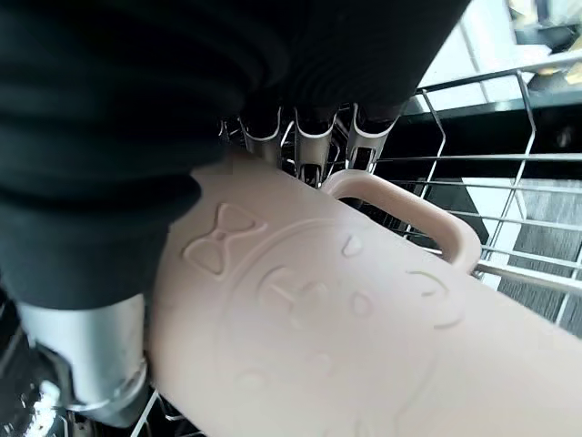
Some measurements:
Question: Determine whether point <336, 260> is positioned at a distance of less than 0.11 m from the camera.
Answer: yes

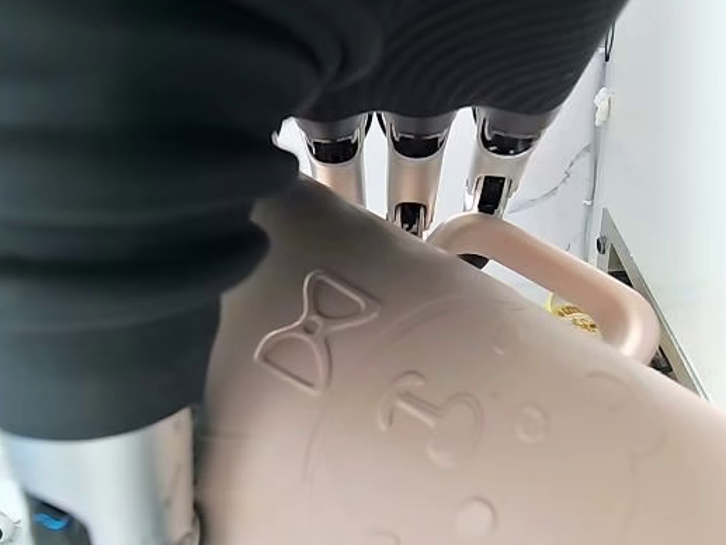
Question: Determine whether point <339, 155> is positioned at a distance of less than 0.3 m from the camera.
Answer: yes

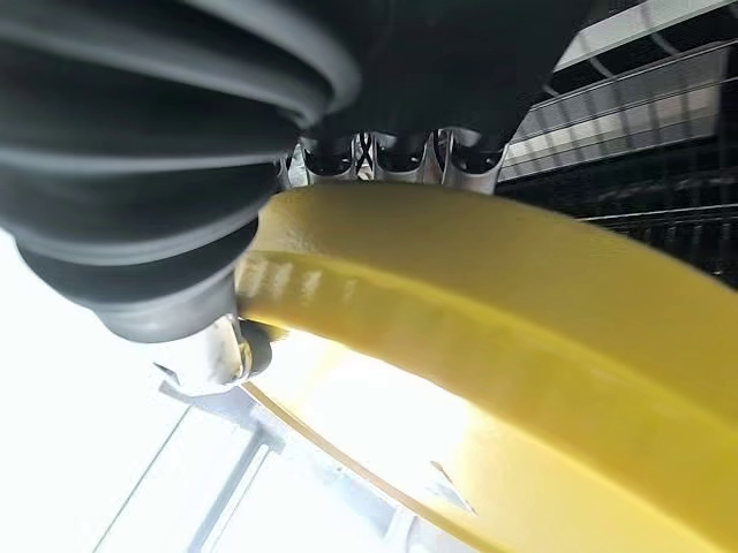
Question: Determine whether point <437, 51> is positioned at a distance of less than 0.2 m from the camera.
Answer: yes

